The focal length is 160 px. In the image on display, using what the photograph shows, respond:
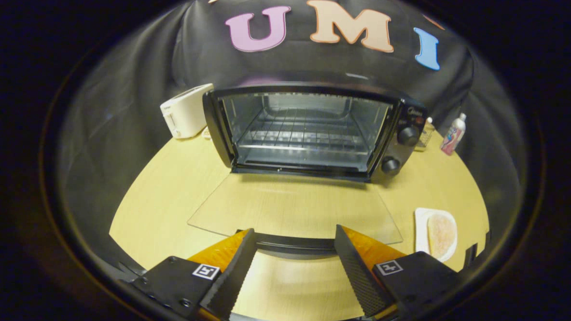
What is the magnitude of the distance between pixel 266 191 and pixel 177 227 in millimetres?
202

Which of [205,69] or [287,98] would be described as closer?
[287,98]

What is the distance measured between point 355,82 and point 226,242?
0.974ft

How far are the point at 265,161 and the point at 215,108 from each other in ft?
0.479

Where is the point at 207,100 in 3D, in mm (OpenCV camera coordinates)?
(-118, -105, 202)

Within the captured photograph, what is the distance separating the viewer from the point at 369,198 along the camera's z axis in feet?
0.863

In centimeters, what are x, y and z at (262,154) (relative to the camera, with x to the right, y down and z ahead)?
(-4.6, -1.4, 31.4)

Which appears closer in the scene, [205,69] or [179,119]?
[179,119]

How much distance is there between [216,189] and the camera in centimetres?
29.4

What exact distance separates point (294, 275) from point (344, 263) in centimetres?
12.7

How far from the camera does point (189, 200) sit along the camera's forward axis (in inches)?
10.82

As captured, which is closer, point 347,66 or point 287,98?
point 287,98

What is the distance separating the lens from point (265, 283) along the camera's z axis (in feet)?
0.522

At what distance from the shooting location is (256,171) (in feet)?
0.977

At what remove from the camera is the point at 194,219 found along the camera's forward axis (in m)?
0.241

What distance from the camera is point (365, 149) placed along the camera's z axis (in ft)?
0.905

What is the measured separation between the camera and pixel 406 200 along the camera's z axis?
0.248 m
